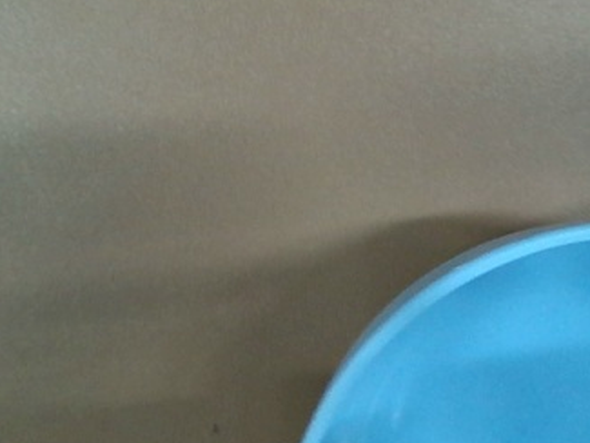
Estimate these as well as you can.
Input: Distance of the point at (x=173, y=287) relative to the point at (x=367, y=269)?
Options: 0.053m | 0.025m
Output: 0.053m
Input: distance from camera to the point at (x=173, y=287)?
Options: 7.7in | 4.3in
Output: 7.7in
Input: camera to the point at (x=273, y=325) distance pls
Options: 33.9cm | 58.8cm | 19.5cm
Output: 19.5cm
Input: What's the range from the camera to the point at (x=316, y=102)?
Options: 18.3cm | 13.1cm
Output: 18.3cm
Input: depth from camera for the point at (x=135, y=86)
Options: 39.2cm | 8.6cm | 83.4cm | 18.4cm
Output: 18.4cm
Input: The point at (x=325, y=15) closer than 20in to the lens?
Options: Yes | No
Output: Yes
